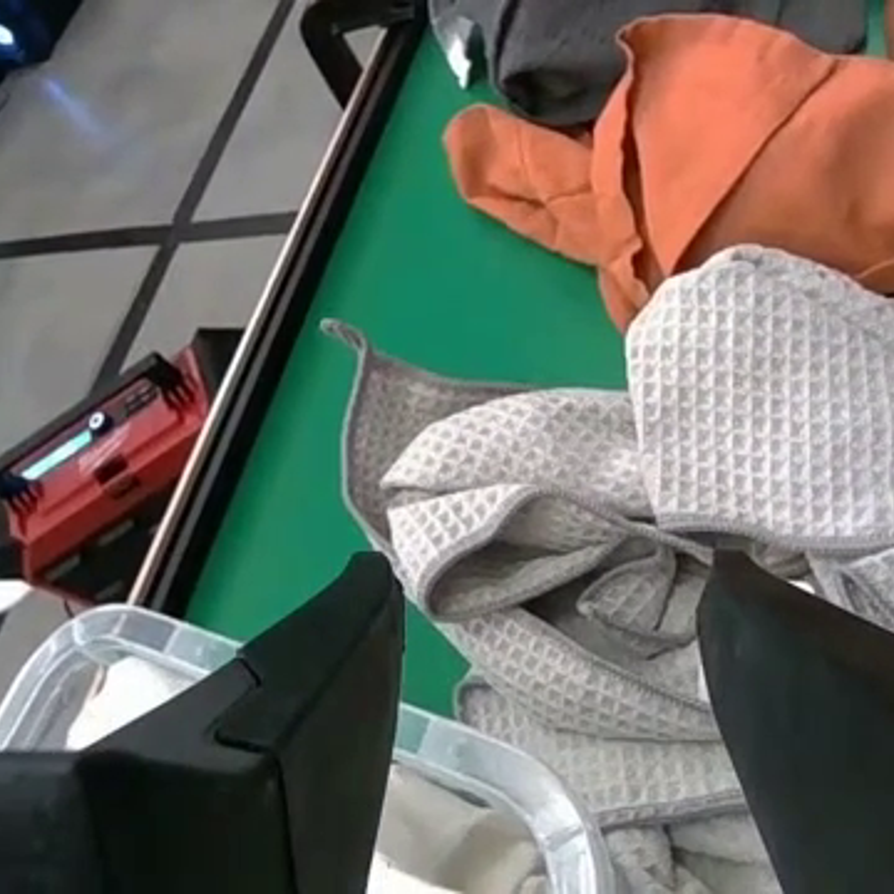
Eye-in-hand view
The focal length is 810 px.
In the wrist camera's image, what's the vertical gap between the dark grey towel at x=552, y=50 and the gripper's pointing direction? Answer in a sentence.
You need 11.3 cm up.

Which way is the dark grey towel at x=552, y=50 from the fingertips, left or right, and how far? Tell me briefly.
3.1 cm right, roughly.

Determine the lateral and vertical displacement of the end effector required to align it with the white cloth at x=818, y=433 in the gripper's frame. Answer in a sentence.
It's 11.3 cm right and 3.6 cm down.

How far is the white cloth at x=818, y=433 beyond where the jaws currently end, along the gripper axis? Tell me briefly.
Looks like 17.7 cm.

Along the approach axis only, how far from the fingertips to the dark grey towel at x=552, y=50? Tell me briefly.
Roughly 38.6 cm ahead of the tips.

